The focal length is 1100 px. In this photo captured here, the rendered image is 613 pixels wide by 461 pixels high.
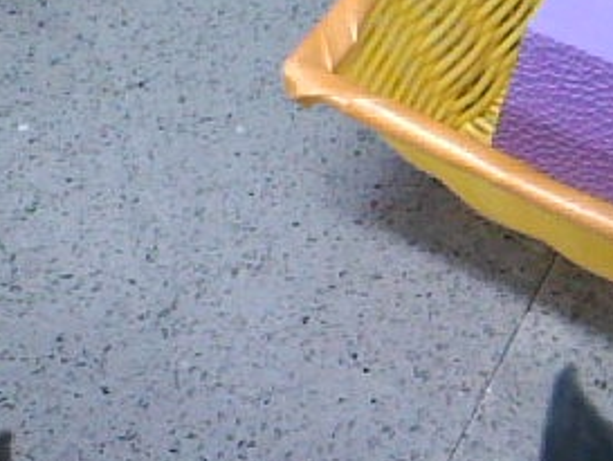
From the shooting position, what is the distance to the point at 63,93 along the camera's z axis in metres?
0.411

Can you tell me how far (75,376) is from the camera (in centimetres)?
34.3

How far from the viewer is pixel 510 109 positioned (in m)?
0.346

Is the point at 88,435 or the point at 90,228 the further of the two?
the point at 90,228

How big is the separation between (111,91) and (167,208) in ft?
0.198

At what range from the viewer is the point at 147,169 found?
390mm

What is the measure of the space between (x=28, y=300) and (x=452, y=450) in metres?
0.143

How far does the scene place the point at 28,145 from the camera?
397 millimetres

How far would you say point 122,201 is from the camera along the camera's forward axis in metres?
0.382

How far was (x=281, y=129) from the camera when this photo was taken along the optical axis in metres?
0.400

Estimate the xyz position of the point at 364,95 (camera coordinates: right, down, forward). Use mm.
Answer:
(16, -38, 309)

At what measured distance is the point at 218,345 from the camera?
0.350 meters

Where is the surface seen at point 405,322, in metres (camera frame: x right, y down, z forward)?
(0.031, 0.029, 0.353)

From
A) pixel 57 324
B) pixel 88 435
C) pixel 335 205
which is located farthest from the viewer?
pixel 335 205

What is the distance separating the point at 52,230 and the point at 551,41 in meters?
0.175

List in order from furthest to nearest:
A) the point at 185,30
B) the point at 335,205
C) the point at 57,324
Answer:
the point at 185,30, the point at 335,205, the point at 57,324

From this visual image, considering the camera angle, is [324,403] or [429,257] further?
[429,257]

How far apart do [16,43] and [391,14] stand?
0.161 metres

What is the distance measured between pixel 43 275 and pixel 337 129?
0.116m

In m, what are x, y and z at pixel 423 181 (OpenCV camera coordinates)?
(0.040, -0.017, 0.385)

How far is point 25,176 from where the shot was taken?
0.389 meters
